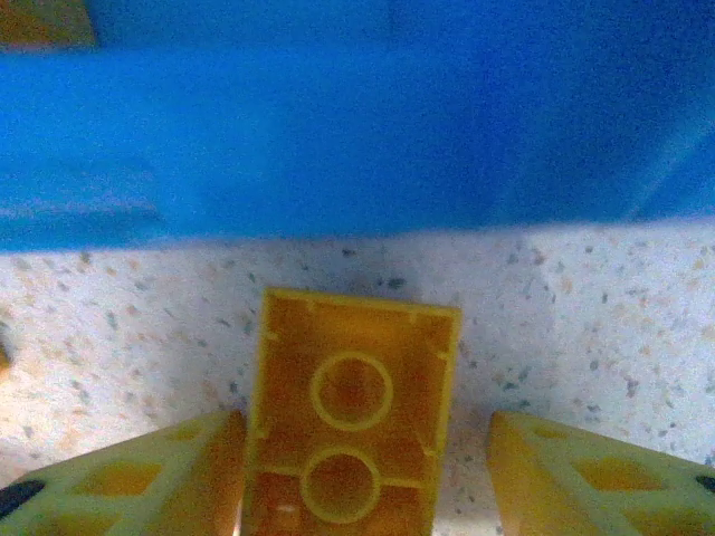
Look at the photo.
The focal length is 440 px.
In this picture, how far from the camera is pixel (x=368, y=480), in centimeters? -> I'd estimate 7.8 centimeters.
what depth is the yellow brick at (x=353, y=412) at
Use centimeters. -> Approximately 8.1 centimeters.
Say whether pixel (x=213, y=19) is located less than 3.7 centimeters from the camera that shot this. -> no
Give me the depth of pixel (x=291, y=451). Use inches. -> It's 3.1 inches away.
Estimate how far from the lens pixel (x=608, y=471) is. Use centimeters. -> That's 7.1 centimeters.
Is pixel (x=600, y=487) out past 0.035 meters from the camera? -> yes
